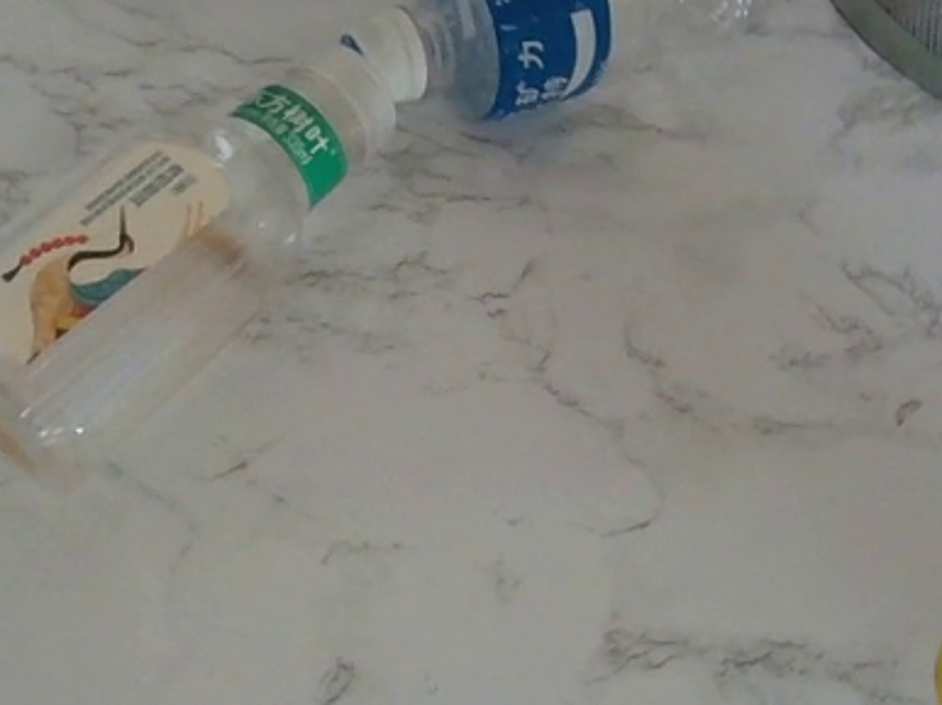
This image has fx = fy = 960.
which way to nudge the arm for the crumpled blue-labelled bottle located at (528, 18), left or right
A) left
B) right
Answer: B) right
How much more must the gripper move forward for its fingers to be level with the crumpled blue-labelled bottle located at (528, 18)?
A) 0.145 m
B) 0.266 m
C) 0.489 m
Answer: B) 0.266 m
